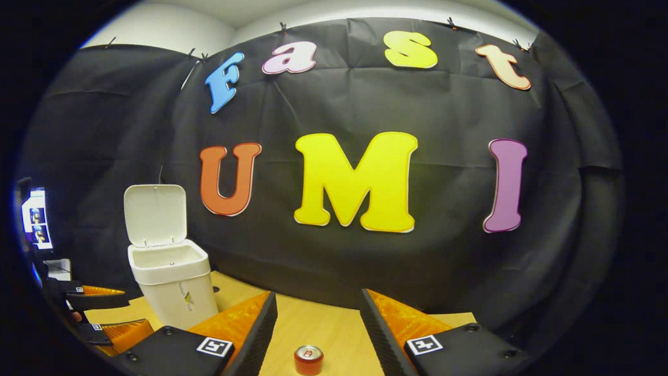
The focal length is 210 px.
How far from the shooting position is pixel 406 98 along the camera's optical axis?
547 millimetres

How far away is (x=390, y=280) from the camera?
1.801 ft

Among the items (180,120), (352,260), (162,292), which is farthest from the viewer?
(180,120)

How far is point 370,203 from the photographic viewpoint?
554 mm

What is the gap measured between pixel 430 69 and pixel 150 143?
125.3 centimetres

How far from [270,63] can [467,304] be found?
1296mm

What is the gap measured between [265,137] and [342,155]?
0.930 feet

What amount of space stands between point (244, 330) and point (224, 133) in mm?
808

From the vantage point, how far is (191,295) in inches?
12.59

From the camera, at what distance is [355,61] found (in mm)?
602

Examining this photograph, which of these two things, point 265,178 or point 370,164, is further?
point 265,178

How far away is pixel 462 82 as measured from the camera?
1.632 feet

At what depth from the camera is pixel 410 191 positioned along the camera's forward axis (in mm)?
525

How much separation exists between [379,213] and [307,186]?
0.766 feet

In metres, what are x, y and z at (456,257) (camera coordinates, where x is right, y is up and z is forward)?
(0.366, -0.222, 0.489)

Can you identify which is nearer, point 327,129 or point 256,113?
point 327,129

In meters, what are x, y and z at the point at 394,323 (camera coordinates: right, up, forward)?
(0.036, -0.085, 0.087)

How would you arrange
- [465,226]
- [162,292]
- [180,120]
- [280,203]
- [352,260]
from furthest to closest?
[180,120] > [280,203] > [352,260] > [465,226] > [162,292]

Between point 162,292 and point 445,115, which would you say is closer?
point 162,292

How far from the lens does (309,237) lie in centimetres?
60.7

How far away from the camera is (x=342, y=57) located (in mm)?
615

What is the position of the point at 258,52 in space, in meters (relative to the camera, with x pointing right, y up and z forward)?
(-0.322, 0.712, 0.685)

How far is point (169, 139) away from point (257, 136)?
608 mm
